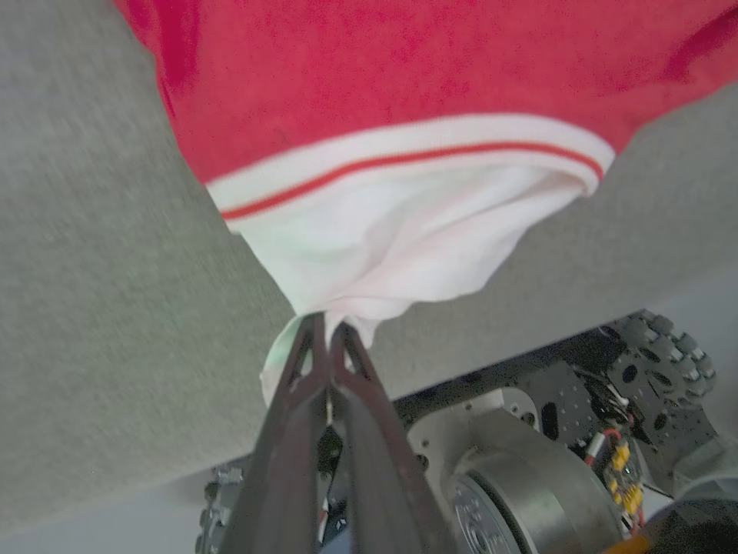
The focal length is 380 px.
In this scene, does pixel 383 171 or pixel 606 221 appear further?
pixel 606 221

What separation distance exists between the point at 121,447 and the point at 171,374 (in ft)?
0.136

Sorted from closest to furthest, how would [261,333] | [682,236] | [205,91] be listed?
1. [205,91]
2. [261,333]
3. [682,236]

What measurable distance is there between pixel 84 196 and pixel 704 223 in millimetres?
299

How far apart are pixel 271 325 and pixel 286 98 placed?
0.088m

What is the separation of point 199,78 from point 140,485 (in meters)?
0.172

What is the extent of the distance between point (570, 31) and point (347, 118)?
0.092 m

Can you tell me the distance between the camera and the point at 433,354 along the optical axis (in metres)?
0.190

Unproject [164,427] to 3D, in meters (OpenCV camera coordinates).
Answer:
(-0.088, 0.065, 0.154)

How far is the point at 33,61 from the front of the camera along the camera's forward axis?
0.344 ft

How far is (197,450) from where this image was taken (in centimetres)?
16.3

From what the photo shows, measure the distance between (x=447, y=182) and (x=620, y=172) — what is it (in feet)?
0.364

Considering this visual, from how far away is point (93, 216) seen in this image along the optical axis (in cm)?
12.2

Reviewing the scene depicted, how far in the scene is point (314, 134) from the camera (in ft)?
0.404

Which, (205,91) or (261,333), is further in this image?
(261,333)

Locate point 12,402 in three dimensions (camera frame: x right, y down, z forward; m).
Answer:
(-0.140, 0.050, 0.132)

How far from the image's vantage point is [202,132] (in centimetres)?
11.8

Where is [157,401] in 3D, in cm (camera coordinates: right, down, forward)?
(-8.8, 5.2, 14.9)

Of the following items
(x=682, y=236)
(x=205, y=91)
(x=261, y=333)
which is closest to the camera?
(x=205, y=91)

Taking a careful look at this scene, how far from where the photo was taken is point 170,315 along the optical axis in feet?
0.460

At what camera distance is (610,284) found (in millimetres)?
210

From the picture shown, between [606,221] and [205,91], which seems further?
[606,221]

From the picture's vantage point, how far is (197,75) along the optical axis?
11.1 centimetres
